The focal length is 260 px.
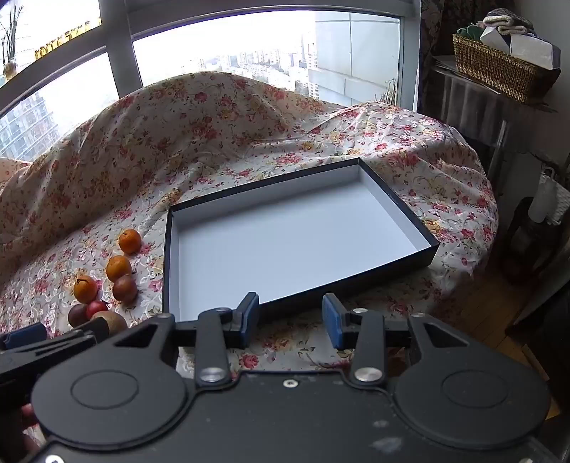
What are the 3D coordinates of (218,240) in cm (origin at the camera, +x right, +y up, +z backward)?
(-10.7, -1.1, -37.5)

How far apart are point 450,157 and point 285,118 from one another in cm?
39.4

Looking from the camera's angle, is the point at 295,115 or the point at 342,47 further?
the point at 342,47

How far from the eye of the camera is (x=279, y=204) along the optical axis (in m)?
0.42

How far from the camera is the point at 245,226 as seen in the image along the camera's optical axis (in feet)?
1.29

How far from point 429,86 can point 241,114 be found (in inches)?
20.06

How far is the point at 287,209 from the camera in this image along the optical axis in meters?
0.41

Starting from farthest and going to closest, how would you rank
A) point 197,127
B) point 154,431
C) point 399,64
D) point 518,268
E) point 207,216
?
1. point 399,64
2. point 518,268
3. point 197,127
4. point 207,216
5. point 154,431

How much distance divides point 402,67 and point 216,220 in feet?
3.88

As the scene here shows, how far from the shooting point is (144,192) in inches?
19.12

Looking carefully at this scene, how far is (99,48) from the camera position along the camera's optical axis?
0.43 m

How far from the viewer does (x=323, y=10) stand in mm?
728

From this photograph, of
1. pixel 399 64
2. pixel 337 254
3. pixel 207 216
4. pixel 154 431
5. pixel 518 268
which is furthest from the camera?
pixel 399 64

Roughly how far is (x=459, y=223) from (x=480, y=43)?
432 millimetres

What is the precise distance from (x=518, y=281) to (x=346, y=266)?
2.662ft

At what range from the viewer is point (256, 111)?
1.853ft

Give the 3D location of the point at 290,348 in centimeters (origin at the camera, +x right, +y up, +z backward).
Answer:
(-0.1, -12.0, -25.9)

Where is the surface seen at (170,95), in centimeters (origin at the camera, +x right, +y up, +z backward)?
(-25.5, 28.8, -46.4)

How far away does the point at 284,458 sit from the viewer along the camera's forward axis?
3.4cm

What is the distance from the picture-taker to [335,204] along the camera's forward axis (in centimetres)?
40.8

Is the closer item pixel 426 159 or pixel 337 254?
pixel 337 254

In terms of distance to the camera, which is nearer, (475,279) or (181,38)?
(475,279)

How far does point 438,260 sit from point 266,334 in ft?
0.79
